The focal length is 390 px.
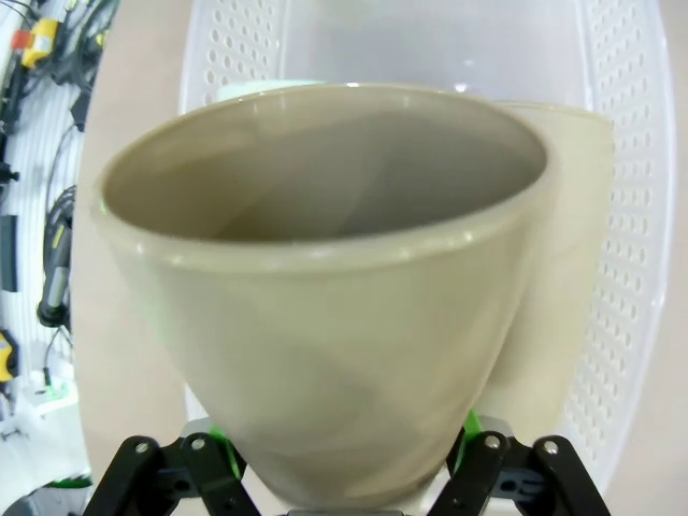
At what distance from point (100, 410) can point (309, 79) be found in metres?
0.35

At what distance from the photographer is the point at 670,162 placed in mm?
105

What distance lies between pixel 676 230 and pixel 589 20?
0.14 m

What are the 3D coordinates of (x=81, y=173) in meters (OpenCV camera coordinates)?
(-0.245, -0.092, 0.296)

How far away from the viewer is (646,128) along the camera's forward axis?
11.9cm

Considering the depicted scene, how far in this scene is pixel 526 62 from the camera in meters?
0.19

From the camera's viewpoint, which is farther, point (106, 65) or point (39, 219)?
point (39, 219)

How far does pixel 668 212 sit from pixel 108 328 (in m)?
0.39

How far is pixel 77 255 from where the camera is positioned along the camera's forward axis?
304mm

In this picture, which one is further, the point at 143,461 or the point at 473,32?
the point at 473,32

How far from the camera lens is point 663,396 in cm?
18.3

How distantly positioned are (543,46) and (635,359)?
184 mm

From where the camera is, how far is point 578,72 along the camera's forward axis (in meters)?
0.18

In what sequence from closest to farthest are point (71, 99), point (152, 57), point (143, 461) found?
point (143, 461) → point (152, 57) → point (71, 99)

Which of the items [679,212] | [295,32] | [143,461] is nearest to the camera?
[143,461]

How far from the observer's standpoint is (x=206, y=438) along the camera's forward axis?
0.310ft

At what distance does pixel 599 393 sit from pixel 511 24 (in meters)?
0.22

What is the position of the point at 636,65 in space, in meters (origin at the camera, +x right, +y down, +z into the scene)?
(0.126, -0.090, 0.118)

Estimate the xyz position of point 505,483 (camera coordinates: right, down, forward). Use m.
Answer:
(0.042, 0.056, 0.088)

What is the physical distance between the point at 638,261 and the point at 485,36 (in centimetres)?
16.0

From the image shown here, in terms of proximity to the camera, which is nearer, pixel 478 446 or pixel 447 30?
pixel 478 446

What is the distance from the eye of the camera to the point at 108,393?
1.009 feet

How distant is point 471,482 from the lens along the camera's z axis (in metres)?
0.08
